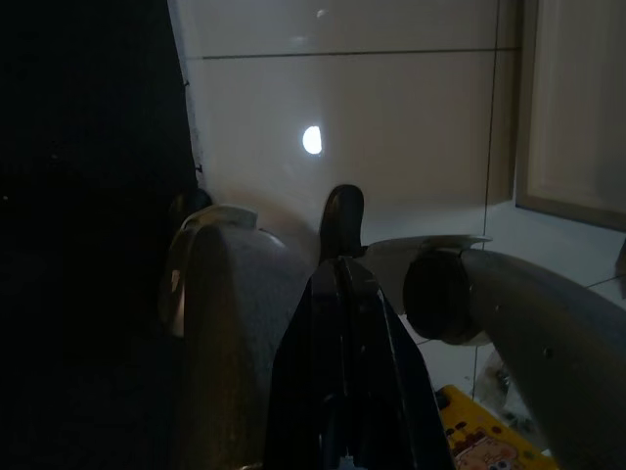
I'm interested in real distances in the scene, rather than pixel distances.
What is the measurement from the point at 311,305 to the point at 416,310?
323mm

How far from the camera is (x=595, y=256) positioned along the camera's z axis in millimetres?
977

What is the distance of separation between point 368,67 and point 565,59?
1.043 ft

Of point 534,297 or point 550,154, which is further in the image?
point 550,154

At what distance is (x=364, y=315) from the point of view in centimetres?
7.7

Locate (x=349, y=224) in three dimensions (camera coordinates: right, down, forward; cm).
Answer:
(6.2, -1.8, 67.2)

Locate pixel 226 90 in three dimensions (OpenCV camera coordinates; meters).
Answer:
(-0.129, -0.215, 0.580)

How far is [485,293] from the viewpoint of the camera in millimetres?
308

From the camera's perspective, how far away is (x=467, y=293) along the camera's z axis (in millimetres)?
338

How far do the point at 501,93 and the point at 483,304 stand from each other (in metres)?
0.569

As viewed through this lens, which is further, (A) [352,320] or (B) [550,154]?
(B) [550,154]

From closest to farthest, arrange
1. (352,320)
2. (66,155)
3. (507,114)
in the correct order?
(352,320) < (66,155) < (507,114)

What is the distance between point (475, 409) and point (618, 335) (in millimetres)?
688

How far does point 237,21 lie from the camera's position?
0.560 meters

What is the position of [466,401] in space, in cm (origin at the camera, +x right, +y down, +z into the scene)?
(32.7, 35.7, 83.1)

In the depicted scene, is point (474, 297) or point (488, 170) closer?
point (474, 297)

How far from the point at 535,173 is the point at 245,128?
0.526 metres

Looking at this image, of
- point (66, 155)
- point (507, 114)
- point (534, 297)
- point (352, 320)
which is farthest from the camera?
point (507, 114)

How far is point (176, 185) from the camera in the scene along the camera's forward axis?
592mm

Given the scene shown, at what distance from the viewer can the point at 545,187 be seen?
2.311 feet

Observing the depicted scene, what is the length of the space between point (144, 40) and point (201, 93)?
0.097 m

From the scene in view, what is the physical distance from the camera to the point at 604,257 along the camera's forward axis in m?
0.998

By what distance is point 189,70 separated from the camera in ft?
1.827
